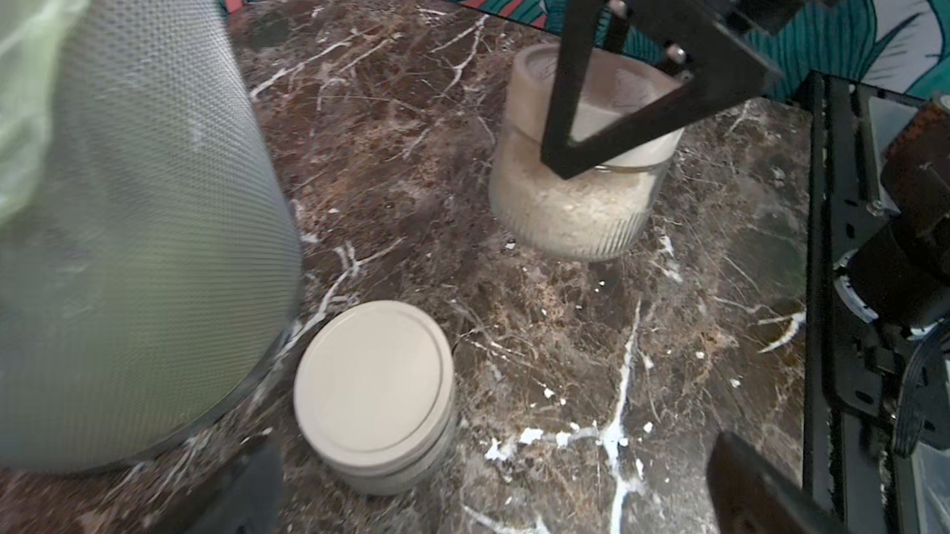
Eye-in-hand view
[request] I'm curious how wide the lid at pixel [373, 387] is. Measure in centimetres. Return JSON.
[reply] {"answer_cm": 7.8}
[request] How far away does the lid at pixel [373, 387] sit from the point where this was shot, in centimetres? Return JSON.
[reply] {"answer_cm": 22.0}
